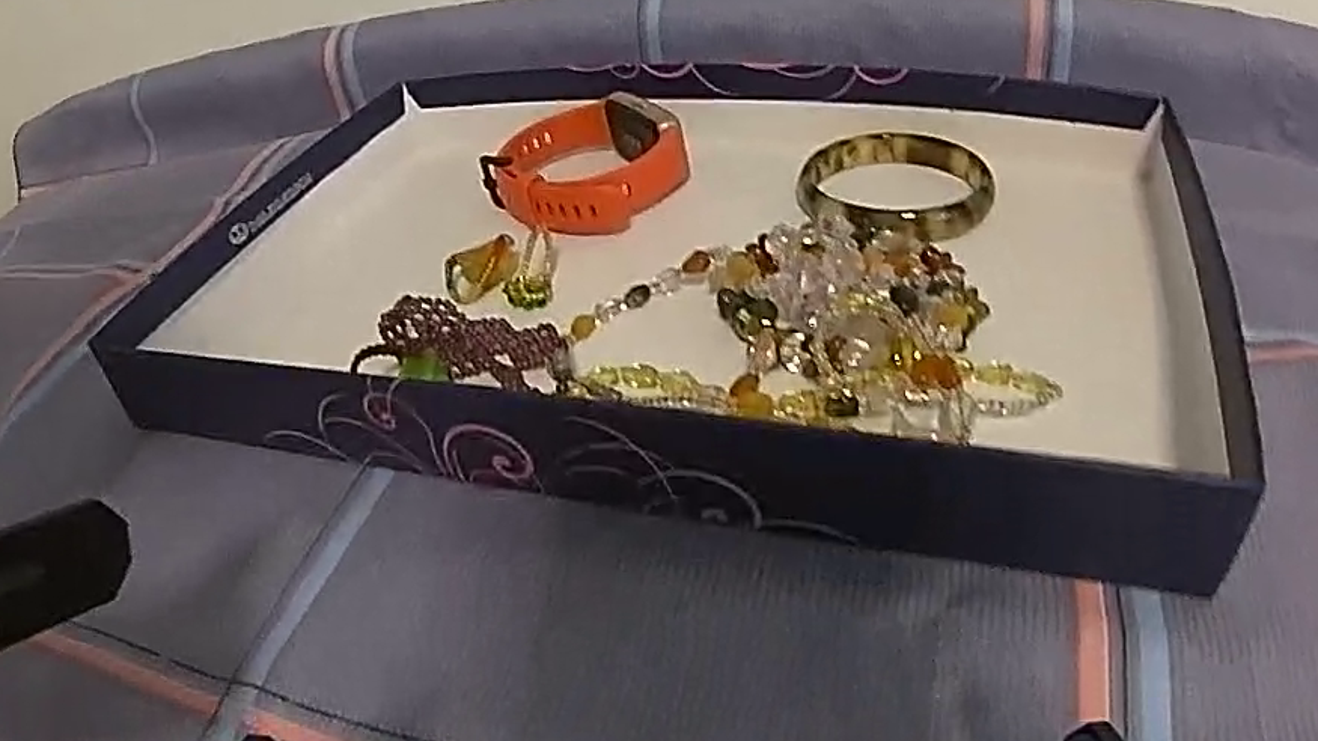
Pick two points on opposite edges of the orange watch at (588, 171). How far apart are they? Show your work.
Physical span ≈ 6.3 cm
Opposite edges: (508, 212), (680, 126)
Span in the image = sqrt((680 - 508)^2 + (212 - 126)^2) = 192 px
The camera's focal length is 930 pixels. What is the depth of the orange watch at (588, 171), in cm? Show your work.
Distance = focal length * physical span / span in the image = 930 * 6.3 / 192 = 30.5 cm
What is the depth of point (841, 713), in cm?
15.7
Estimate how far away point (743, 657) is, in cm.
16.8
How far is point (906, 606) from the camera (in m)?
0.171
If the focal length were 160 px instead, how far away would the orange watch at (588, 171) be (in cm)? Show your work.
Distance = focal length * physical span / span in the image = 160 * 6.3 / 192 = 5.2 cm
